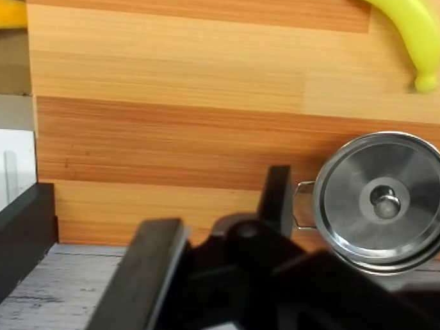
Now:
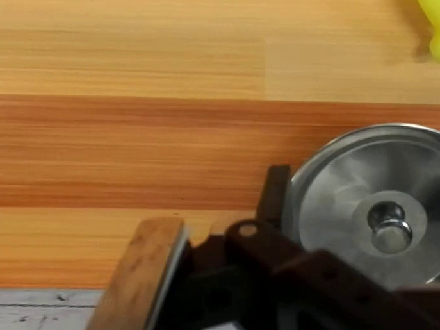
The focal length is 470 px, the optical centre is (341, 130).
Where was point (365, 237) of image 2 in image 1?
[368, 208]
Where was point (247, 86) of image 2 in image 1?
[291, 104]
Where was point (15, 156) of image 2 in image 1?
[123, 146]
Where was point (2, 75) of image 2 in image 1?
[123, 88]
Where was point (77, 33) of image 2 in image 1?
[180, 63]
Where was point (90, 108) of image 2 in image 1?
[181, 114]
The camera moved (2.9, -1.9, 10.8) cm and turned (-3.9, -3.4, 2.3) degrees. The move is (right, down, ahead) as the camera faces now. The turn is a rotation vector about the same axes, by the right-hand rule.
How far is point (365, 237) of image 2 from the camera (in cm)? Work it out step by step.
Same point in image 1: (368, 208)
Lens distortion: small
Corrected for the turn = (368, 208) rotated by (3.9, 3.4, -2.3) degrees = (398, 174)
Disparity in y = 174 - 237 = -63 px
Pixels from centre = 174 - 130 = 44 px
Depth = (focal length * move down - pixels from centre * move ahead) / disparity = (470 * (-1.9) - 44 * 10.8) / (-63) = (-893 - 475.2) / (-63) = -1368.2 / (-63) = 21.7 cm
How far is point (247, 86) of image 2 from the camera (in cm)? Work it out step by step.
Same point in image 1: (291, 104)
Lens distortion: small
Corrected for the turn = (291, 104) rotated by (3.9, 3.4, -2.3) degrees = (317, 73)
Disparity in x = 317 - 247 = 70 px
Pixels from centre = 317 - 341 = -24 px
Depth = (focal length * move right - pixels from centre * move ahead) / disparity = (470 * 2.9 - (-24) * 10.8) / 70 = (1363 - (-259.2)) / 70 = 1622.2 / 70 = 23.2 cm
